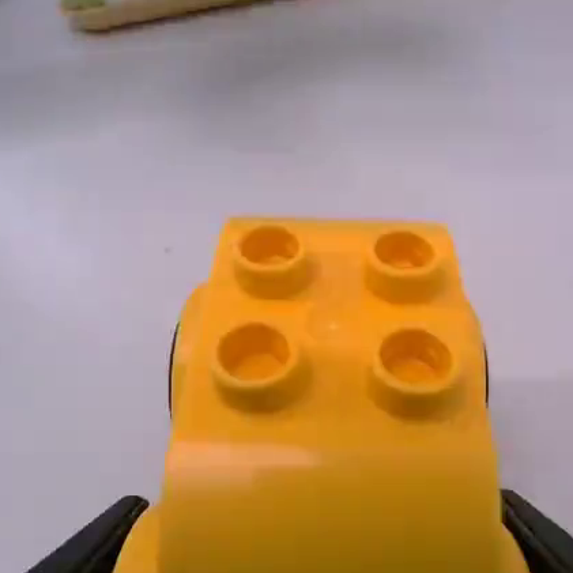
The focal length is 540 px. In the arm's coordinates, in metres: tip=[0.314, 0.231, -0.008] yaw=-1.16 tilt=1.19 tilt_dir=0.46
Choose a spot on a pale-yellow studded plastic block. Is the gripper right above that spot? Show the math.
Pale-yellow studded plastic block: pixel (327, 515)
Spot straight below the gripper: (322, 523)
Error right in the image ≈ 0.006 m
Error up in the image ≈ -0.017 m
Image right, in the arm's axes = (cos(yaw), sin(yaw)) = (cos(-1.16), sin(-1.16)) = (0.399, -0.917)
Image up, in the arm's axes = (-sin(yaw), cos(yaw)) = (0.917, 0.399)
Move = error right × image right + error up × image up = 0.006 × (0.399, -0.917) + (-0.017) × (0.917, 0.399) = (-0.013, -0.012) m
New position = tip + move = (0.314, 0.231) + (-0.013, -0.012) = (0.301, 0.219) m
Length of the move = √((-0.013)² + (-0.012)²) = 0.018 m
Lined up (within 0.02 m)? 0.018 < 0.02, so yes
